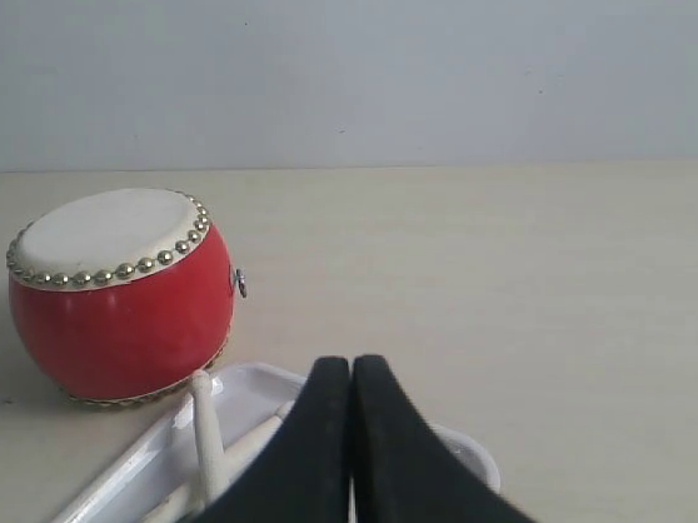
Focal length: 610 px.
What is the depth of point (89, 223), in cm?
39.8
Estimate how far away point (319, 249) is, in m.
0.562
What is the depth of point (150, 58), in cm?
68.4
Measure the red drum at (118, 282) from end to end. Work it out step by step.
Real size ≈ 14.4 cm
Endpoints: (78, 198), (170, 388)
Apparent size = √((170 − 78)² + (388 − 198)²) = 211 px
